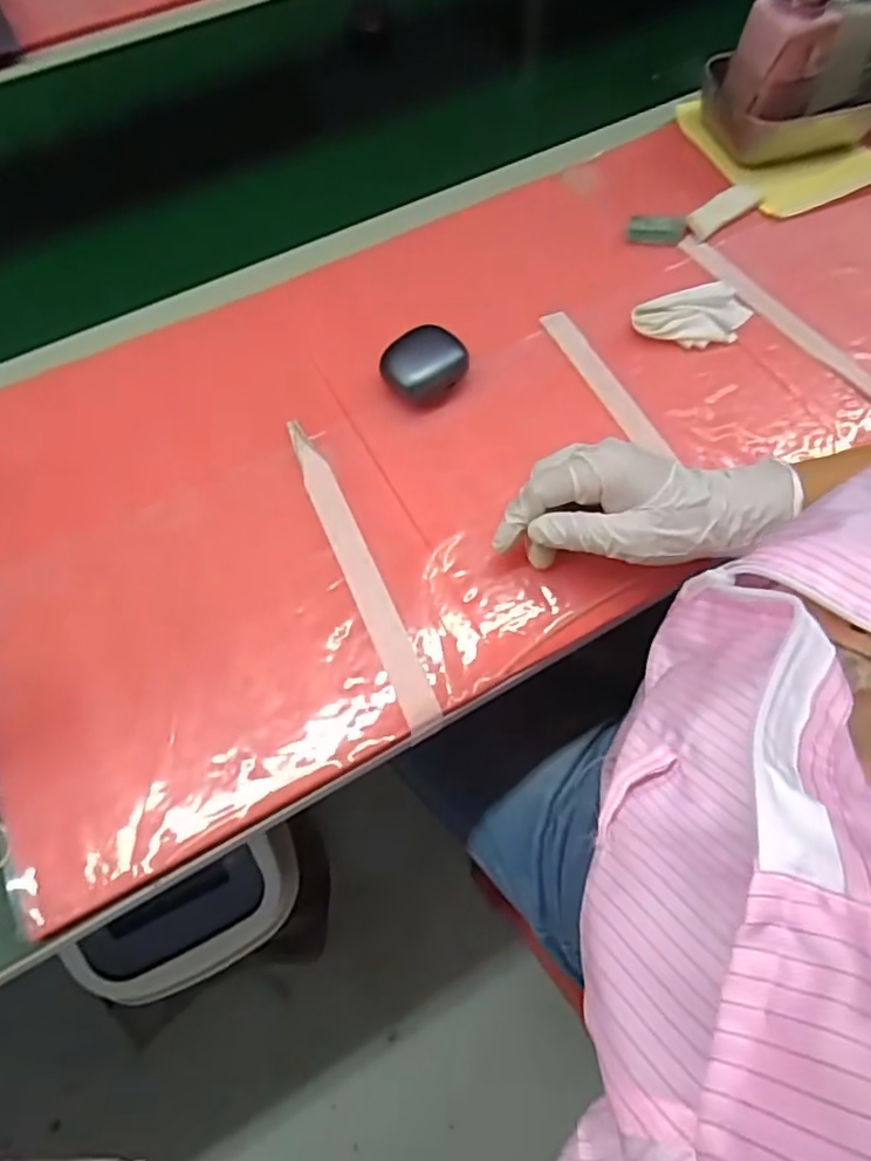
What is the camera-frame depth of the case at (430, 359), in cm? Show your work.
Opposite edges: (395, 393), (454, 334)
Real span across the line of sight ≈ 5.7 cm
Span in pixels = √((454 - 395)² + (393 - 334)²) = 83 px
Focal length ≈ 680 px
Depth = focal length · real span / span in pixels = 680 · 5.7 / 83 = 46.7 cm
